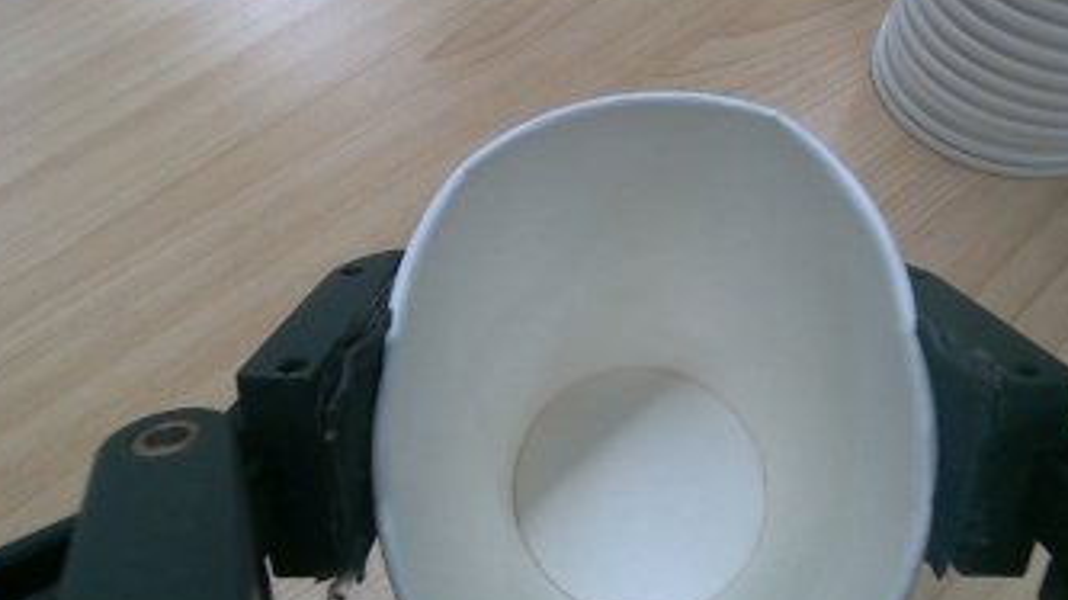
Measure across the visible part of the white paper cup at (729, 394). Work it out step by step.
Real span ≈ 6.7 cm
Edge pixels: (380, 394), (928, 394)
Span in pixels = 928 - 380 = 548 px
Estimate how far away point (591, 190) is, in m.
0.111
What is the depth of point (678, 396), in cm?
14.5
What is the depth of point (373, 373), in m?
0.084
